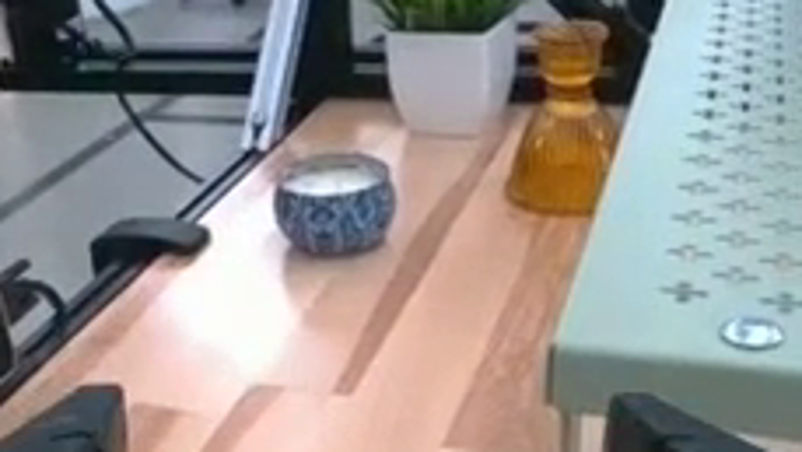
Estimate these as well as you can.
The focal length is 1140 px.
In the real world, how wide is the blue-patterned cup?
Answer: Somewhere near 0.061 m.
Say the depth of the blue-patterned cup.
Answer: It's about 0.572 m away.
